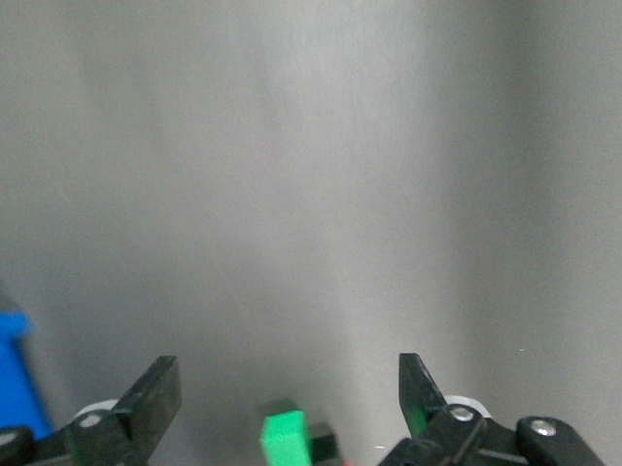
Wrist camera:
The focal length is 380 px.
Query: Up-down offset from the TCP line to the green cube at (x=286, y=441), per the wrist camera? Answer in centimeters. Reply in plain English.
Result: To bring the jaws onto the green cube at (x=286, y=441) vertically in the wrist view, the gripper should travel 13.4 cm down.
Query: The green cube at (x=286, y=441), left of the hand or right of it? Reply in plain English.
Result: In the photo, the green cube at (x=286, y=441) is found to the left of the gripper.
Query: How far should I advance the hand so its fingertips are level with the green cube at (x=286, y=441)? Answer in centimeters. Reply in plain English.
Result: Only counting the approach direction, the green cube at (x=286, y=441) is forward of the fingertip plane by 15.8 cm.
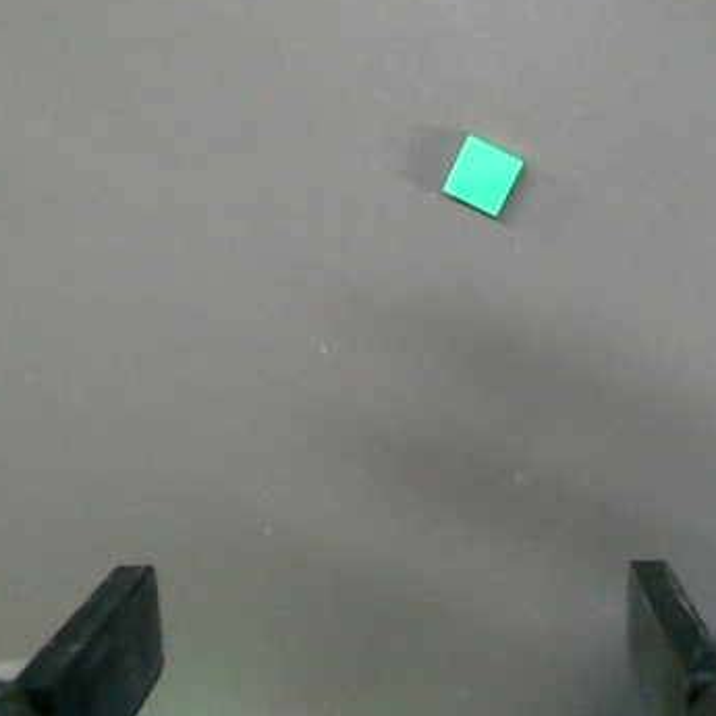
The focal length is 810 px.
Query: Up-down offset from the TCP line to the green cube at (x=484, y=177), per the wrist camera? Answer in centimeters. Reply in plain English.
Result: To bring the jaws onto the green cube at (x=484, y=177) vertically in the wrist view, the gripper should travel 11.4 cm up.
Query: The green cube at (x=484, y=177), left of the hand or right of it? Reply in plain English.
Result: In the photo, the green cube at (x=484, y=177) is found to the right of the gripper.
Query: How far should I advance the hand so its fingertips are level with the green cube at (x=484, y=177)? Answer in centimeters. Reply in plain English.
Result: Only counting the approach direction, the green cube at (x=484, y=177) is forward of the fingertip plane by 32.6 cm.
